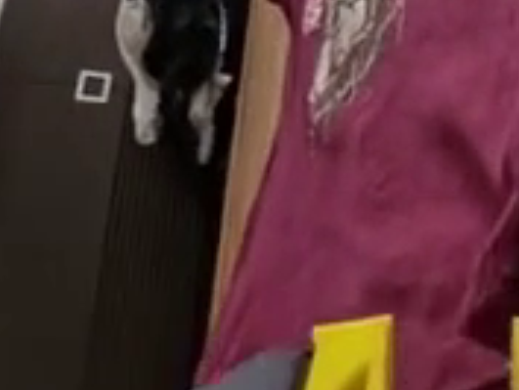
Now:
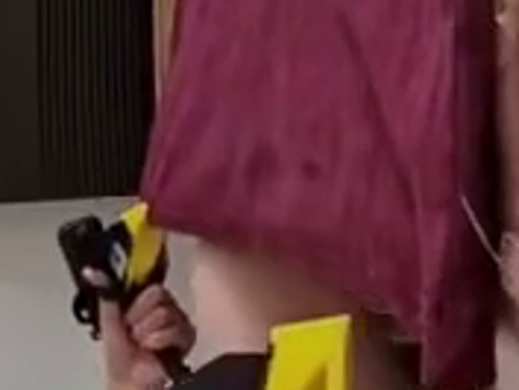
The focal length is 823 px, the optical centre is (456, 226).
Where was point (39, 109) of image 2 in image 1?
[92, 337]
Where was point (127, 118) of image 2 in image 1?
[174, 352]
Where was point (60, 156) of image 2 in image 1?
[102, 383]
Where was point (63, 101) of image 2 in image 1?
[113, 331]
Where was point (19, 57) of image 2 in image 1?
[80, 282]
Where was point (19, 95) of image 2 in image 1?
[74, 319]
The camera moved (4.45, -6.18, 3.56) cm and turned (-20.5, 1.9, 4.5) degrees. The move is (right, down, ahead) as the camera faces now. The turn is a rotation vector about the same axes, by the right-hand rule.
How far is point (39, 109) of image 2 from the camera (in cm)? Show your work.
Match in image 1: (92, 337)
Lens distortion: too large to triangulate
Depth ≈ 200.6 cm
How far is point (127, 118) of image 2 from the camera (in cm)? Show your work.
Match in image 1: (174, 352)
Lens distortion: too large to triangulate
Depth ≈ 209.1 cm
